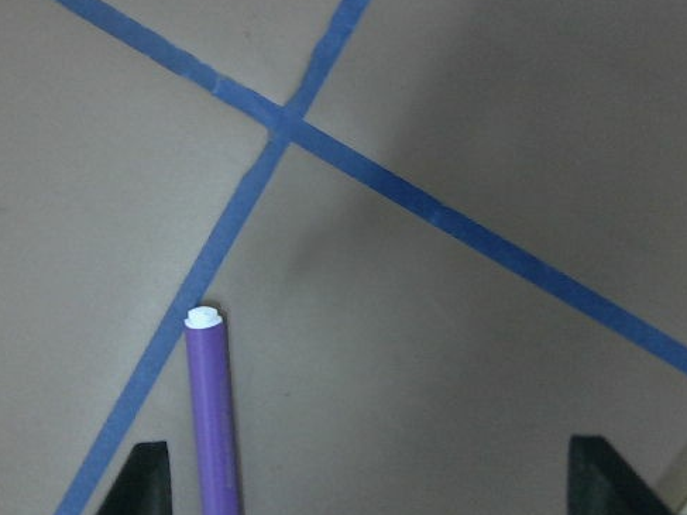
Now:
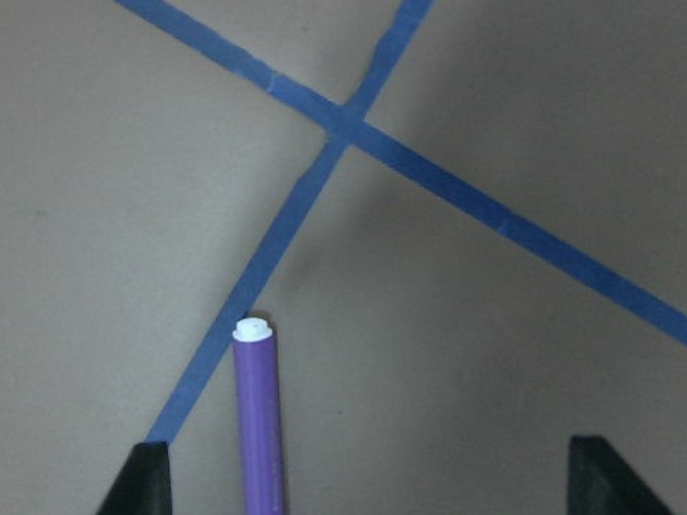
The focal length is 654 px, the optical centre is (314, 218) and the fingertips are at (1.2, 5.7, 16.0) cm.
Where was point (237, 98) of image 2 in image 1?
[184, 99]
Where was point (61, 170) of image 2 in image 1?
[18, 168]
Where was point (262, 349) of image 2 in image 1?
[213, 336]
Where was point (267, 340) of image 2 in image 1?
[217, 327]
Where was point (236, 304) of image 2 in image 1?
[187, 294]
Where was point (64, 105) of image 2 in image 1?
[20, 106]
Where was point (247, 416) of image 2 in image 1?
[199, 399]
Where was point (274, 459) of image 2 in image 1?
[226, 438]
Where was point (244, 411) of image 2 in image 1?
[197, 394]
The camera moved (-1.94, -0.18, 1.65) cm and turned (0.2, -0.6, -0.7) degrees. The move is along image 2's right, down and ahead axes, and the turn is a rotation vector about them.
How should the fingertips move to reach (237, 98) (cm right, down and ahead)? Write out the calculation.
In image 1: (184, 99)
Lens distortion: small
Corrected for the turn = (184, 99) rotated by (-0.2, 0.6, 0.7) degrees = (193, 100)
Parallax in x = 193 - 237 = -44 px
Pixels from centre = 193 - 314 = -121 px
Depth = (focal length * move right - pixels from centre * move ahead) / parallax = (654 * (-1.94) - (-121) * 1.65) / (-44) = (-1268.76 - (-199.65)) / (-44) = -1069.11 / (-44) = 24.3 cm
Right of the camera = (x - centre x) * depth / focal length = (237 - 314) * 24.3 / 654 = -2.9 cm
Down from the camera = (y - centre y) * depth / focal length = (98 - 218) * 24.3 / 654 = -4.5 cm
From the fingertips = (right, down, depth) - fingertips = (-2.9, -4.5, 24.3) - (1.2, 5.7, 16.0) = (-4.1, -10.2, 8.3) cm
Would closing now pinch that exact spot? no
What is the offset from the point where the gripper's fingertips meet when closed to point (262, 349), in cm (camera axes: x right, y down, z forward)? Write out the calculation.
In image 1: (213, 336)
Lens distortion: small
Corrected for the turn = (213, 336) rotated by (-0.2, 0.6, 0.7) degrees = (218, 337)
Parallax in x = 218 - 262 = -44 px
Pixels from centre = 218 - 314 = -96 px
Depth = (focal length * move right - pixels from centre * move ahead) / parallax = (654 * (-1.94) - (-96) * 1.65) / (-44) = (-1268.76 - (-158.4)) / (-44) = -1110.36 / (-44) = 25.2 cm
Right of the camera = (x - centre x) * depth / focal length = (262 - 314) * 25.2 / 654 = -2.0 cm
Down from the camera = (y - centre y) * depth / focal length = (349 - 218) * 25.2 / 654 = 5.0 cm
From the fingertips = (right, down, depth) - fingertips = (-2.0, 5.0, 25.2) - (1.2, 5.7, 16.0) = (-3.2, -0.7, 9.2) cm
Would closing now pinch that exact spot? no
